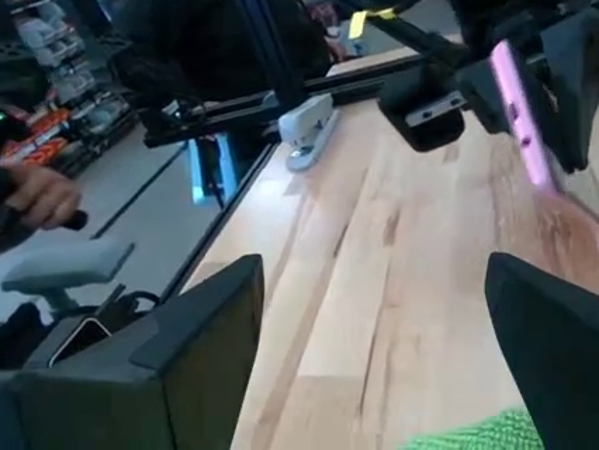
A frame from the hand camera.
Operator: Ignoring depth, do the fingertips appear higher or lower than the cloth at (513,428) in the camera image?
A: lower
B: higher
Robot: B
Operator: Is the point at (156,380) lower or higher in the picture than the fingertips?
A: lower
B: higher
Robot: A
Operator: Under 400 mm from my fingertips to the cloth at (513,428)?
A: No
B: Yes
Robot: B
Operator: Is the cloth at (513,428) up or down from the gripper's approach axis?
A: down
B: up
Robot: A
